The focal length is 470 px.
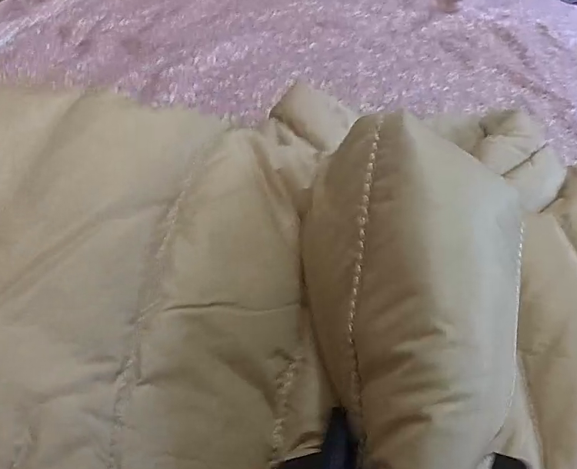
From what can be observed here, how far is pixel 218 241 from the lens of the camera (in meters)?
0.150

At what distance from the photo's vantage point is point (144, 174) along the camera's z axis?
171 millimetres

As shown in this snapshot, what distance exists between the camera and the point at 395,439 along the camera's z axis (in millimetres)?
83

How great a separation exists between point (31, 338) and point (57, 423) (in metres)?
0.028

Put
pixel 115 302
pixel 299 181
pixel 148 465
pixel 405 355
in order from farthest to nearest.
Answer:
pixel 299 181 → pixel 115 302 → pixel 148 465 → pixel 405 355

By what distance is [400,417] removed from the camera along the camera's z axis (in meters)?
0.084

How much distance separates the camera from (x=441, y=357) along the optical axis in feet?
0.282

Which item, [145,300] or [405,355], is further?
[145,300]

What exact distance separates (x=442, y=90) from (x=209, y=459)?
1.225ft

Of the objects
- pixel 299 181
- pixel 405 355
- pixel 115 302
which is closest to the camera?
pixel 405 355

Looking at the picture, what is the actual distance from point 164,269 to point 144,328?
0.020 m

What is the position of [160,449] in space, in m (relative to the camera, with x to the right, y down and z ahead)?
(-0.036, 0.054, 0.113)

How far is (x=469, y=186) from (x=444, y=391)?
58 mm

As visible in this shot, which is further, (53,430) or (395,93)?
(395,93)

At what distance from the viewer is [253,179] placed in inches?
6.72

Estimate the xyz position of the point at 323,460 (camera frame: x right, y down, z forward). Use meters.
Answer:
(0.006, 0.044, 0.086)

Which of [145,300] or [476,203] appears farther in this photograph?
[145,300]

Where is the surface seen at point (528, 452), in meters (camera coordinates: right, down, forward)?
(0.072, 0.067, 0.120)

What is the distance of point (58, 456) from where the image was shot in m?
0.109

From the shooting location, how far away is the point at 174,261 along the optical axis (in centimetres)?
14.5

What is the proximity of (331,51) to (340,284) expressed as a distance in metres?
0.384

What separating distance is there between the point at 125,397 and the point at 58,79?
1.196ft

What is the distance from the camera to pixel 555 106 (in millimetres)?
409
